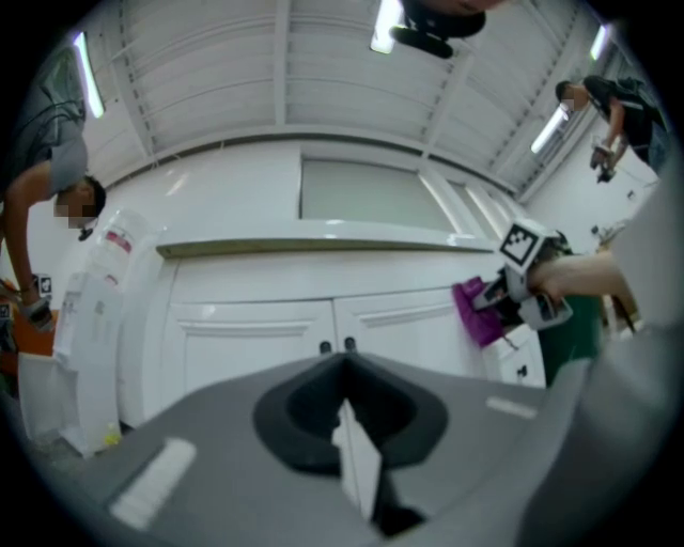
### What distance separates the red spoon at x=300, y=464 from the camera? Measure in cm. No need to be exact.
can't see any red spoon

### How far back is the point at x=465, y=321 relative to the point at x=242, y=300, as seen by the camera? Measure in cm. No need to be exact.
5

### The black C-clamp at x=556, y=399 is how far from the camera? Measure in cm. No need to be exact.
no black C-clamp in this image

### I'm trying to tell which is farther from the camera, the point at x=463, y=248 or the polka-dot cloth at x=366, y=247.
no polka-dot cloth in view

